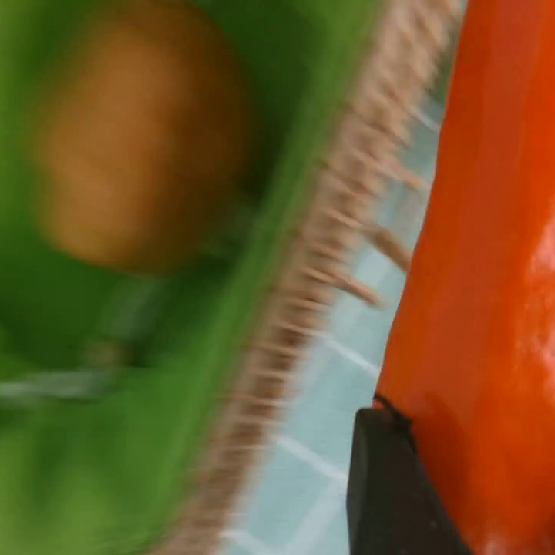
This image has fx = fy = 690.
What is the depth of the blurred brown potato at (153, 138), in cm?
23.7
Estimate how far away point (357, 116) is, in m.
0.162
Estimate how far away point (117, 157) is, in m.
0.226
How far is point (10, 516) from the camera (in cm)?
21.2
